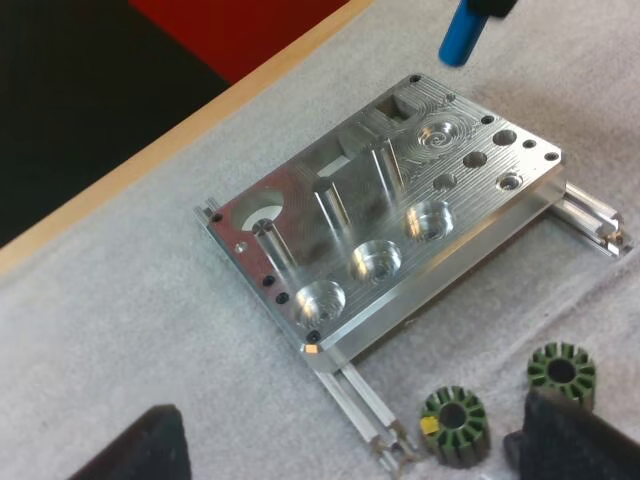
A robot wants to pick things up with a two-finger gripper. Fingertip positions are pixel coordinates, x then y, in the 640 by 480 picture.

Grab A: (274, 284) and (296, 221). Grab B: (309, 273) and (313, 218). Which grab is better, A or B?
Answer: A

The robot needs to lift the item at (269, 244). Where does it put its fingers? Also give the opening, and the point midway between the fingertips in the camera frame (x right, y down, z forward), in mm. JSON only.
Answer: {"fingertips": [[255, 265], [298, 239]], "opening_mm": 38, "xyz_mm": [-42, 1, 457]}

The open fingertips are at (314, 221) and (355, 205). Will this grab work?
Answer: Yes

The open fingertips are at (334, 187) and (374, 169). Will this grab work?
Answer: No

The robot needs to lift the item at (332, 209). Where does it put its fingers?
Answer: [[311, 222], [356, 201]]

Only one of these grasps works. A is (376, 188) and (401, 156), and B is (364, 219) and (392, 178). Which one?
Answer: A

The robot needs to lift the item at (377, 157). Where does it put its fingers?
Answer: [[363, 180], [412, 163]]

